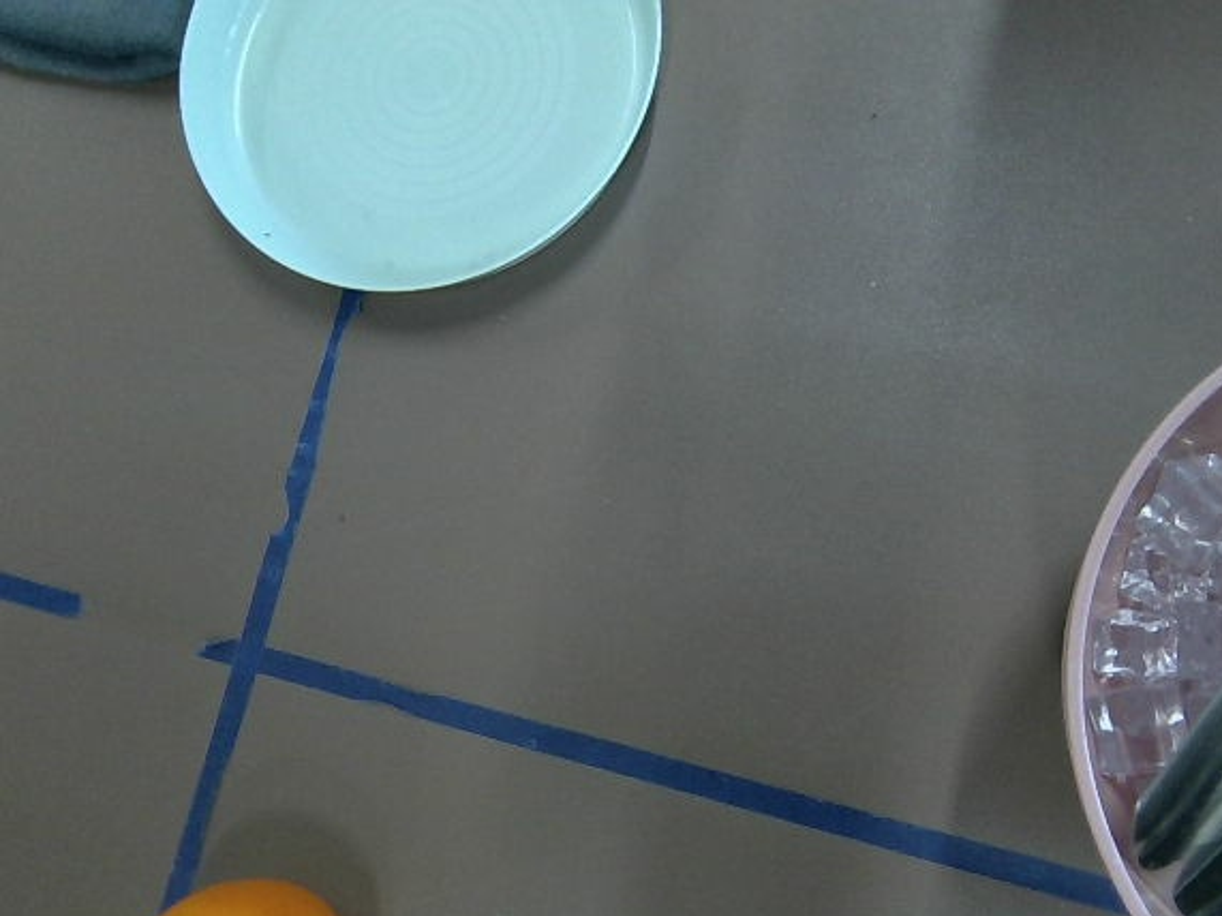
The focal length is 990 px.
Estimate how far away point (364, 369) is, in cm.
37.2
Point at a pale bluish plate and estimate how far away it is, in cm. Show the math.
Location: (388, 144)
Endpoints: (189, 145), (630, 145)
Apparent span = 630 - 189 = 441 px
Actual span ≈ 17.1 cm
Distance = focal length × actual span / apparent span = 990 × 17.1 / 441 = 38.4 cm
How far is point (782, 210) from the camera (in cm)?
35.7
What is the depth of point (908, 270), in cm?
34.7
